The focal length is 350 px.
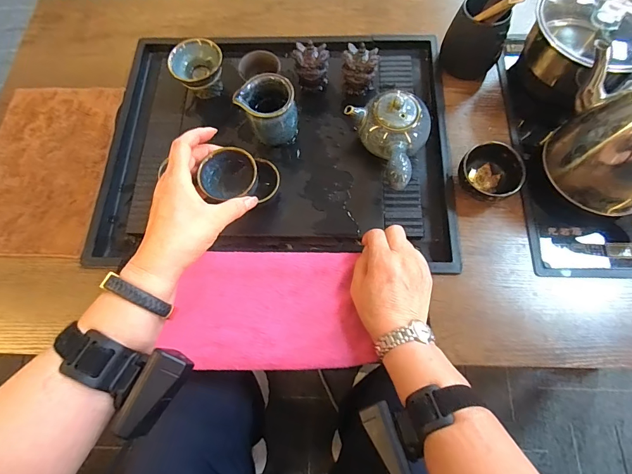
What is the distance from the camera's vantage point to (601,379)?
0.863 metres

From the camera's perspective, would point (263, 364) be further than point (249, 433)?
No

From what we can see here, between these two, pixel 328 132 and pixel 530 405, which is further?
pixel 530 405

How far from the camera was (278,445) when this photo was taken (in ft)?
2.782

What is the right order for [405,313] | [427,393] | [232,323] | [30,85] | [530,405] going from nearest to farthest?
[427,393] → [405,313] → [232,323] → [30,85] → [530,405]

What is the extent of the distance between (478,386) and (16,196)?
0.970 meters

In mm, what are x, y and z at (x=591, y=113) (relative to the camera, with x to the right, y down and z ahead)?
(314, -141, 398)

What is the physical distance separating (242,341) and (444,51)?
493 millimetres

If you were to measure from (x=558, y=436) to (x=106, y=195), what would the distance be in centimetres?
107.3

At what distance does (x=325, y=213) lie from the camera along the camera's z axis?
47.3cm

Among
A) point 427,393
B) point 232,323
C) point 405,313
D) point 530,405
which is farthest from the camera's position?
point 530,405

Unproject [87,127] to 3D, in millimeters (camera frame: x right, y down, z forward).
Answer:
(-337, -162, 526)

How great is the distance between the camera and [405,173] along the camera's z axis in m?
0.415

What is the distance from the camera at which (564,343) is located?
0.400 m

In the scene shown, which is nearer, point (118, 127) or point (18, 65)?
point (118, 127)

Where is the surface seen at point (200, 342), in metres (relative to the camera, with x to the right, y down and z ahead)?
(-0.132, 0.121, 0.409)

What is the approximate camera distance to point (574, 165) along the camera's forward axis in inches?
16.66

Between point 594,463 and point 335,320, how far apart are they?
851 millimetres

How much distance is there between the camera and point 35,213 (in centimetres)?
47.9

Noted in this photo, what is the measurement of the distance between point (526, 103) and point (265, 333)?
0.539m

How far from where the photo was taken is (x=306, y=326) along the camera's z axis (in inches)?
16.32

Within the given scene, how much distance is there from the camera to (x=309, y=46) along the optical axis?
0.486 meters

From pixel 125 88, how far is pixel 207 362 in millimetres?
431
